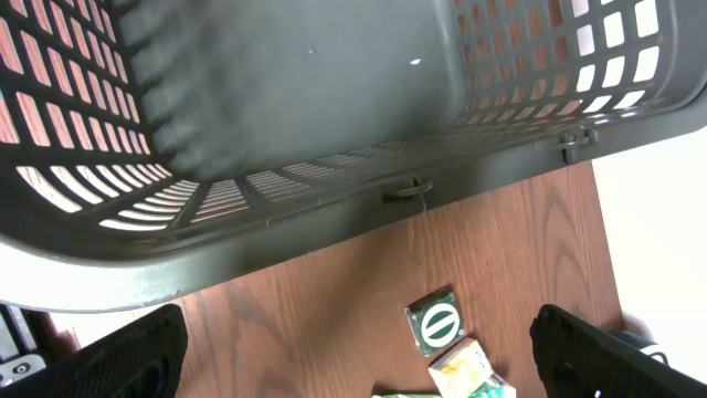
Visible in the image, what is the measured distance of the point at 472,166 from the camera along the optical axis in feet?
0.565

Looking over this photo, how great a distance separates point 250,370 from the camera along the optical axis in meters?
0.406

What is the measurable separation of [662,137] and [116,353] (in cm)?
28.3

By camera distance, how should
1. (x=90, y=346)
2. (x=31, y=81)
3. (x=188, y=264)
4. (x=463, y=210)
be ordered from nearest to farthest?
(x=90, y=346)
(x=188, y=264)
(x=31, y=81)
(x=463, y=210)

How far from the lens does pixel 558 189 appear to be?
0.551 meters

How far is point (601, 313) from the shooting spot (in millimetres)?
596

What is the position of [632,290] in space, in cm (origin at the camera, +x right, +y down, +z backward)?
(44.9, 14.7, -57.7)

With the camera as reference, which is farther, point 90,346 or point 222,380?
point 222,380

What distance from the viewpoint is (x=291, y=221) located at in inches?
5.48

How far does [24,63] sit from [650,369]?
0.257 meters

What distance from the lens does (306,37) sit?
38.3 centimetres

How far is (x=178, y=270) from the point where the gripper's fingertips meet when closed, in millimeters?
70

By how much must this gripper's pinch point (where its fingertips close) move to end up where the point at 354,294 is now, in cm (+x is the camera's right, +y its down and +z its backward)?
(-0.2, 8.4, -34.9)

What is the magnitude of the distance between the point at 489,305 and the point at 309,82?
1.283 ft

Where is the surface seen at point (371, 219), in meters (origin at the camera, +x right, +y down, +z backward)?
(0.006, 0.008, -0.150)

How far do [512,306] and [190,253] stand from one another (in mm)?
515

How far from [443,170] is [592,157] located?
0.099 m

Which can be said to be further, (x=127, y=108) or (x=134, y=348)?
(x=127, y=108)

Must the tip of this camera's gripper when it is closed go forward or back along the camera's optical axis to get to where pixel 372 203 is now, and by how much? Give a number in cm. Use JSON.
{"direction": "forward", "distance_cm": 5.4}

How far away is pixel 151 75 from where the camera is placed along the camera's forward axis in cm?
33.6

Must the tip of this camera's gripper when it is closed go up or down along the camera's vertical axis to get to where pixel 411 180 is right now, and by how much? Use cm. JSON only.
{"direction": "up", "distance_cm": 4.2}

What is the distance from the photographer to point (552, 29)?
12.92 inches

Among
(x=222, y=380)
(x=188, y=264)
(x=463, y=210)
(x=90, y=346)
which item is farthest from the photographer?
(x=463, y=210)

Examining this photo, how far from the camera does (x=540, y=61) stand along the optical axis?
0.344 metres

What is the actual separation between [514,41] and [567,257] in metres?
0.363

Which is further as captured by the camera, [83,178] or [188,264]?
[83,178]

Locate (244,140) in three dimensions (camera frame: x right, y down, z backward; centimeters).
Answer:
(-11.4, -6.0, -36.7)
